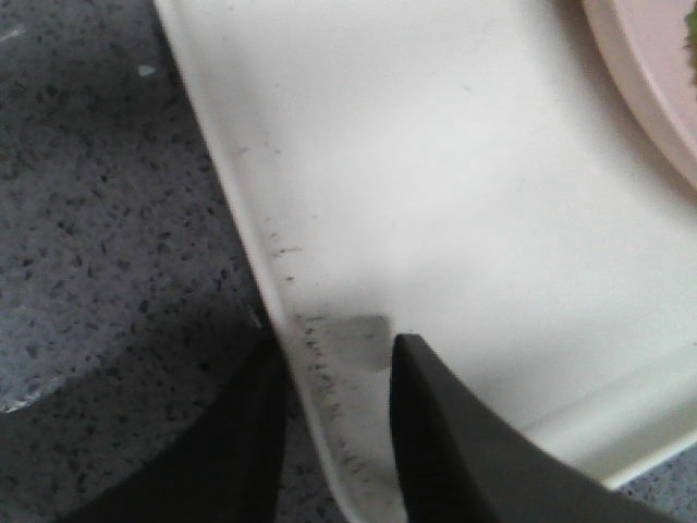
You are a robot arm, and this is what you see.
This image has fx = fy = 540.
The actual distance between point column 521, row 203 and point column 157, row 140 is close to 90 mm.
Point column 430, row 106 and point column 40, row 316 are 100 mm apart.
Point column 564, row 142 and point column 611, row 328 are 53 mm apart.
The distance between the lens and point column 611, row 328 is 147 mm.
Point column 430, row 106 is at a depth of 132 mm.
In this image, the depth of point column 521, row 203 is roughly 139 mm.
